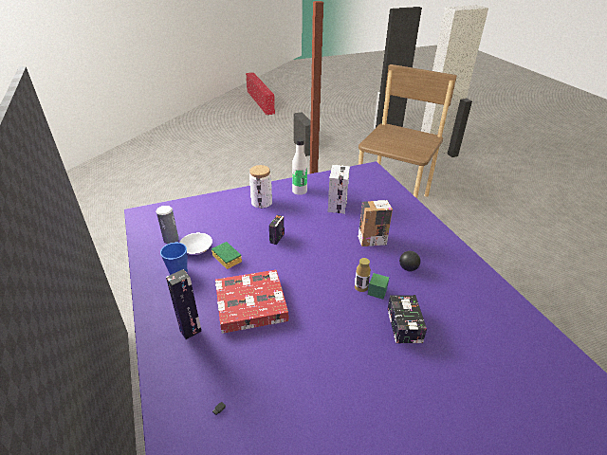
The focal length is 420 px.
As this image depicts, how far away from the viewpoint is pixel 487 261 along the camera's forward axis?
2.45 m

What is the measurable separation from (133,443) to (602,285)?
2.43 m

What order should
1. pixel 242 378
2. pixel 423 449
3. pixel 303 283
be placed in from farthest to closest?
pixel 303 283 > pixel 242 378 > pixel 423 449

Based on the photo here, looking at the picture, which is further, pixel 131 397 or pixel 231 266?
pixel 131 397

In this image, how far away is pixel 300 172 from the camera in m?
1.66

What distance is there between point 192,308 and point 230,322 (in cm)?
11.4

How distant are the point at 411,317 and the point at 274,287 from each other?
39.8 cm

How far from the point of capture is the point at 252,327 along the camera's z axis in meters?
1.18

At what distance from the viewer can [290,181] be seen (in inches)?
71.09

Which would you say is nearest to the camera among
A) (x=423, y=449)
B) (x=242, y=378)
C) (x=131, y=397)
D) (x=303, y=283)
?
(x=423, y=449)

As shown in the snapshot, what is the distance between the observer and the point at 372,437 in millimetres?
936

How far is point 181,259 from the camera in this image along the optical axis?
1285mm

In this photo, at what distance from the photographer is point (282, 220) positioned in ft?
4.79

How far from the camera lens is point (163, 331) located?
116.5 cm

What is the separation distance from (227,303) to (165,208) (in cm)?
42.9

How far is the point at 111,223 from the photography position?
106.70 inches

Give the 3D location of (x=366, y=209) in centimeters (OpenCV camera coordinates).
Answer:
(20.7, -6.1, 138.0)

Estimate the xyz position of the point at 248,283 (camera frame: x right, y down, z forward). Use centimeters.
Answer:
(-16.3, 16.9, 125.9)

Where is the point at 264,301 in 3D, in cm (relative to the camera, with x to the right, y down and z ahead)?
(-11.3, 21.3, 120.2)

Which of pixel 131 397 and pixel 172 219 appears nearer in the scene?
pixel 172 219

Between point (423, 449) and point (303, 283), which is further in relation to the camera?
point (303, 283)

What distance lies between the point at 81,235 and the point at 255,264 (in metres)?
0.64

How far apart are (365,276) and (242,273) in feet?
1.29
